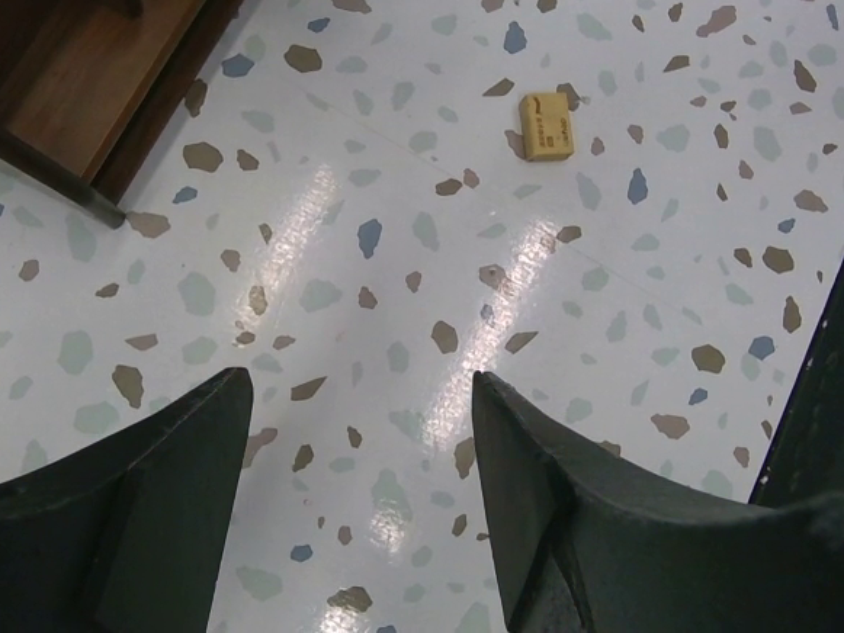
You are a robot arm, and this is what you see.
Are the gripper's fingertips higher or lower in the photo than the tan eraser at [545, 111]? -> lower
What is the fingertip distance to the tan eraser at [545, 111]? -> 197 millimetres
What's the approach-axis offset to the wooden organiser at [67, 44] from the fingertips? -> 141 millimetres
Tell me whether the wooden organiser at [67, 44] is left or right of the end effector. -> left
